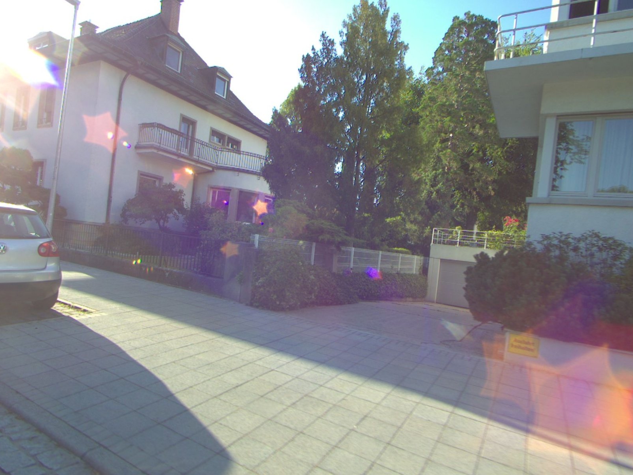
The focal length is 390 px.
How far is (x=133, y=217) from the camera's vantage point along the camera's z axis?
15.4 metres

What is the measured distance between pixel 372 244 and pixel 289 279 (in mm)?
11705

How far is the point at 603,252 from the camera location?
7173 millimetres

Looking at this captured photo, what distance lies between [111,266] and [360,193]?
321 inches

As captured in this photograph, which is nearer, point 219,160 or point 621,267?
point 621,267

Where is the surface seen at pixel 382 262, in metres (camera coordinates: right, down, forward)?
(2.51, 0.91, 14.96)

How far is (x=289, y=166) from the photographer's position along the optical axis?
1337cm

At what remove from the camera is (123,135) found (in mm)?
16582

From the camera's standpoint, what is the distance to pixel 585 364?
497 centimetres

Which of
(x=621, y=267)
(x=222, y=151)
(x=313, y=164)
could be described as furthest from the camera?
(x=222, y=151)

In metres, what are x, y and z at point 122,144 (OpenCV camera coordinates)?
(-8.39, -3.86, 16.59)

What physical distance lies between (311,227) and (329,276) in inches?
53.7

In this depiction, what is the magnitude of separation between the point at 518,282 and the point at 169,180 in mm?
17058

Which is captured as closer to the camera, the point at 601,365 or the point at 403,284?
the point at 601,365

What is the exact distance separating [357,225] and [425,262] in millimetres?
7466

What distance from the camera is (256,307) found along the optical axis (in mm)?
7297

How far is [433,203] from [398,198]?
7870 mm

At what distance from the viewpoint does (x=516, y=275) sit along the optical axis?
5.69m

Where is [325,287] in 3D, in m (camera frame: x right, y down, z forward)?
(0.19, 1.05, 8.61)

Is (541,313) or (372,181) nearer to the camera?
(541,313)

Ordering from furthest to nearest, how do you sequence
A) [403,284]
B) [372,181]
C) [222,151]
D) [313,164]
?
1. [222,151]
2. [403,284]
3. [372,181]
4. [313,164]

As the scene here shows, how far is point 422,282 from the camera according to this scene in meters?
19.1

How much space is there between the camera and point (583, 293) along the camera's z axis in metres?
5.14
